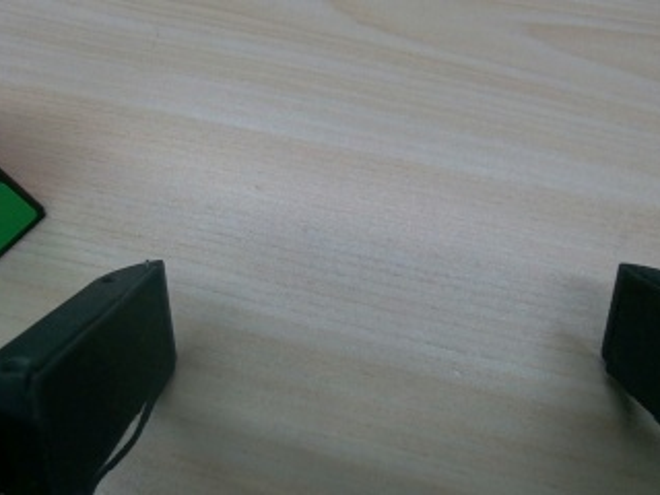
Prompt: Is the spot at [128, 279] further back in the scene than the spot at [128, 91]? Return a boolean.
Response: false

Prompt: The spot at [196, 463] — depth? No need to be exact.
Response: 0.09 m

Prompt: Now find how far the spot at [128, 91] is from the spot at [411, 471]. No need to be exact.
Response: 0.13 m

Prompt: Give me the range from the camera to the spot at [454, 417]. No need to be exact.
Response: 0.09 m

